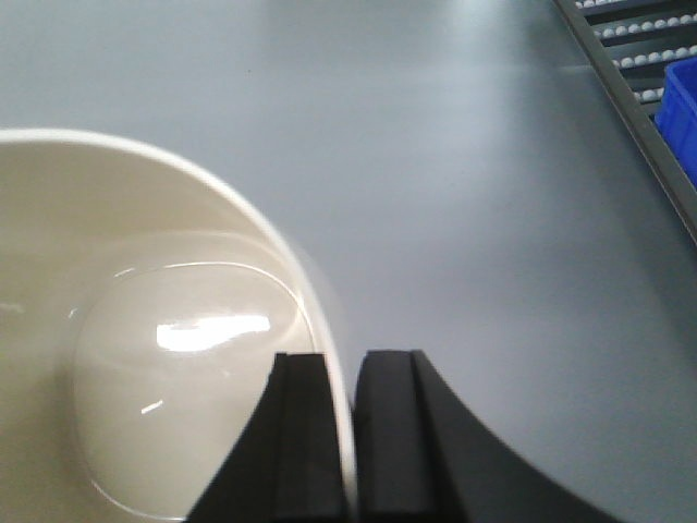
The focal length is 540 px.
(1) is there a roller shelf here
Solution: yes
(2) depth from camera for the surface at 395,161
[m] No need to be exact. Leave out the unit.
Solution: 1.6
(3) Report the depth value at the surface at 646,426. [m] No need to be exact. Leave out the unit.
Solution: 1.0
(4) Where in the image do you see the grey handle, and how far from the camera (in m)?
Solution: can't see any grey handle
